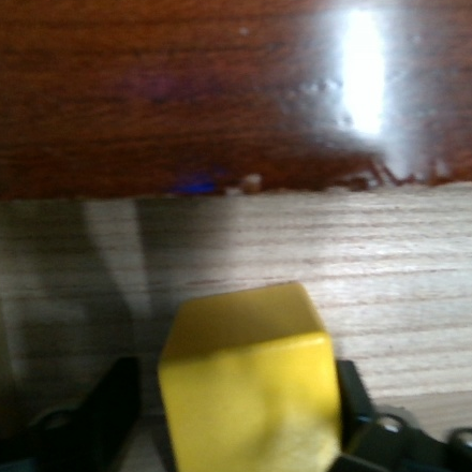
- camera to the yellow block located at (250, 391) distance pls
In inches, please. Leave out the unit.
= 4.6
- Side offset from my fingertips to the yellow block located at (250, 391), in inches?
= 0.2 right
